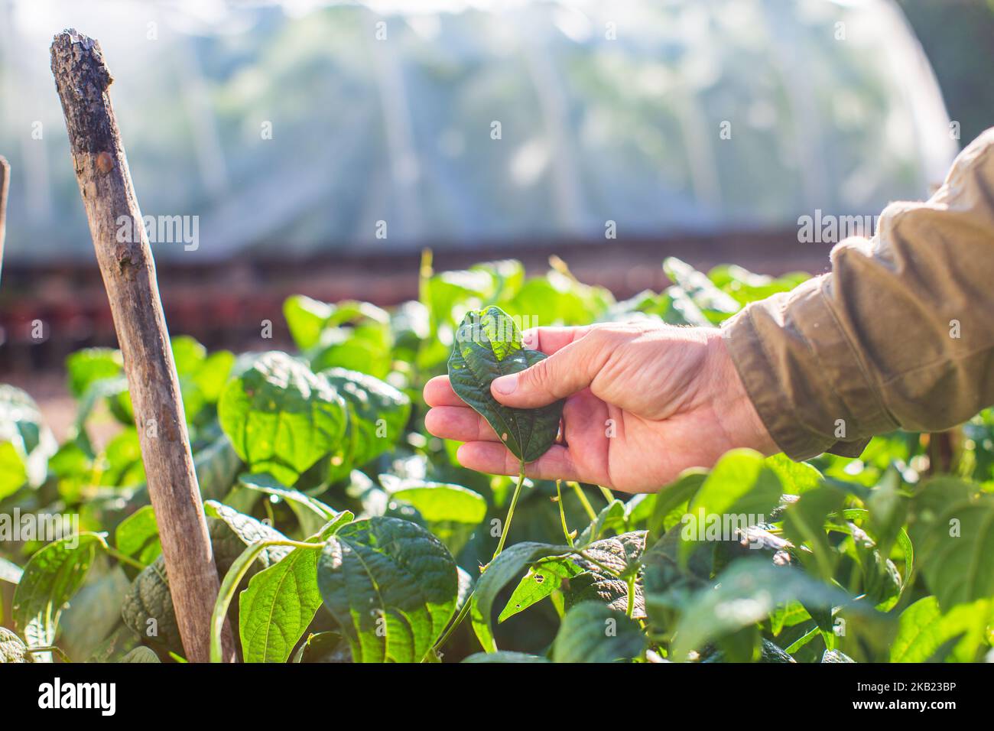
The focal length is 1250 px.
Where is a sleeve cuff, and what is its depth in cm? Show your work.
Position in the image: (804, 374)
Edges: (758, 303), (855, 456)
Span in pixels = √((855 − 758)² + (456 − 303)²) = 181 px
Actual span ≈ 9.4 cm
Depth = focal length × actual span ÷ span in pixels = 1250 × 9.4 ÷ 181 = 64.9 cm
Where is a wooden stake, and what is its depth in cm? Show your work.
Position in the image: (141, 333)
Edges: (72, 29), (206, 661)
Span in pixels = √((206 − 72)² + (661 − 29)²) = 646 px
Actual span ≈ 32.8 cm
Depth = focal length × actual span ÷ span in pixels = 1250 × 32.8 ÷ 646 = 63.5 cm
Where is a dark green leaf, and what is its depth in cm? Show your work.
Position in the image: (492, 361)
Edges: (468, 313), (537, 456)
Span in pixels = √((537 − 468)² + (456 − 313)²) = 159 px
Actual span ≈ 8.8 cm
Depth = focal length × actual span ÷ span in pixels = 1250 × 8.8 ÷ 159 = 69.2 cm
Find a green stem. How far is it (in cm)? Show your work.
Position in the image: (496, 554)
Edges: (436, 649), (524, 462)
Span in pixels = √((524 − 436)² + (649 − 462)²) = 207 px
Actual span ≈ 10.5 cm
Depth = focal length × actual span ÷ span in pixels = 1250 × 10.5 ÷ 207 = 63.4 cm
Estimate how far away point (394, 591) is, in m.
0.61
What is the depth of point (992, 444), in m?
0.92
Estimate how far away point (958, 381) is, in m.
0.62
